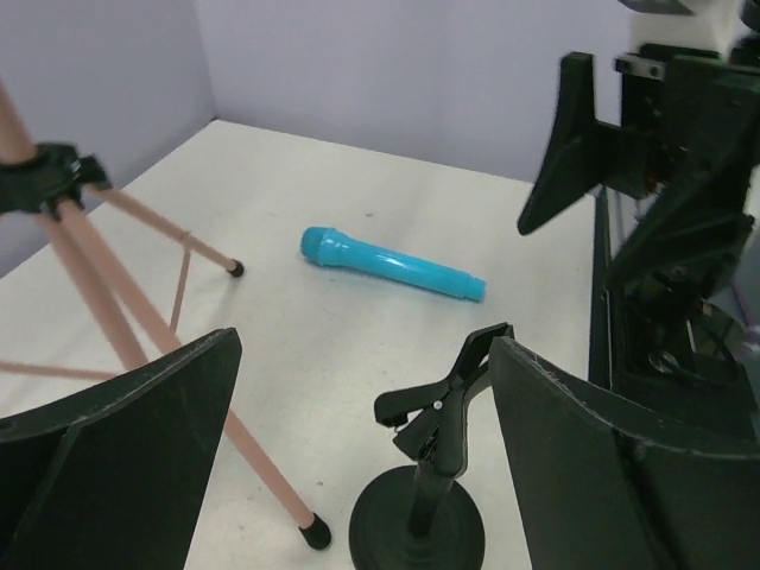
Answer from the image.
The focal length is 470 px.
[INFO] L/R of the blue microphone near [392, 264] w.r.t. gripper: Right.
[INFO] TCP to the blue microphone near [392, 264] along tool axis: 30.4 cm.
